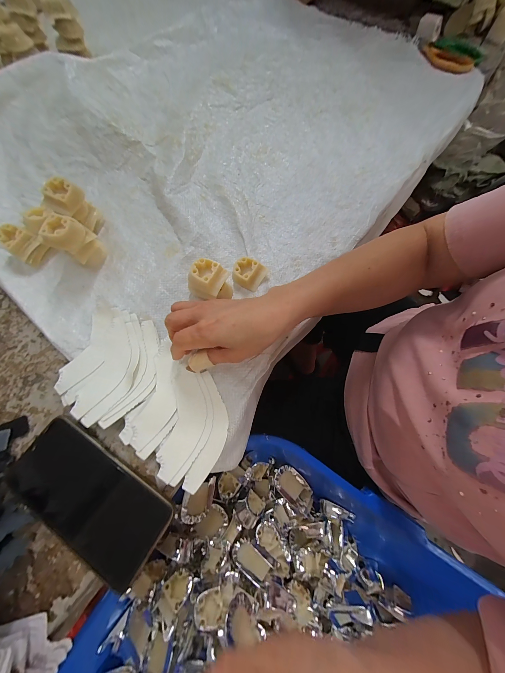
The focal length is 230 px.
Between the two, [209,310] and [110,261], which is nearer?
[209,310]

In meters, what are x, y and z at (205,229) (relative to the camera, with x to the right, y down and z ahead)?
(-0.068, -0.155, 0.329)

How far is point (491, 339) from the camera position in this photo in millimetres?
188

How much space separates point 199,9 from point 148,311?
2.422 feet

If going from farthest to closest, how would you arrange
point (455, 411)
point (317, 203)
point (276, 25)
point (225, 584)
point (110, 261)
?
1. point (276, 25)
2. point (317, 203)
3. point (110, 261)
4. point (225, 584)
5. point (455, 411)

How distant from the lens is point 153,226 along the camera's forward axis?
0.339 metres

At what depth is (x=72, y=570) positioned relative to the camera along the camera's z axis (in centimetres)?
21.1

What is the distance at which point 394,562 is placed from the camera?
0.391 metres

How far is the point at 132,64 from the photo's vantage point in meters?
0.446

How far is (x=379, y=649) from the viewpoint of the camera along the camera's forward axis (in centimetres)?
18.3

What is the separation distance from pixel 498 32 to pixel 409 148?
45.5 cm

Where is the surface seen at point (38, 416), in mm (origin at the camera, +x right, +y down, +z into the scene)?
(-240, 90, 255)

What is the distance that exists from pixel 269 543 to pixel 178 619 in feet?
0.397

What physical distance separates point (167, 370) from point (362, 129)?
546mm

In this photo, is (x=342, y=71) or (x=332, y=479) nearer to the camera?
(x=332, y=479)

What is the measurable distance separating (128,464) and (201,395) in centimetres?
9.9

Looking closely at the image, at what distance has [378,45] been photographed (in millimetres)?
502

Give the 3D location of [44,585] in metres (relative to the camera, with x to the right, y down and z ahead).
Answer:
(-0.190, 0.227, 0.207)

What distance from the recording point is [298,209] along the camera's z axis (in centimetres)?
34.9

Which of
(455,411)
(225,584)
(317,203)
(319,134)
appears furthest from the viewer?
(319,134)

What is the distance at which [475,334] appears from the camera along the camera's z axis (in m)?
0.200

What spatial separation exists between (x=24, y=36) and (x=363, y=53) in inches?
25.62

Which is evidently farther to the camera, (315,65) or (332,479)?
(315,65)
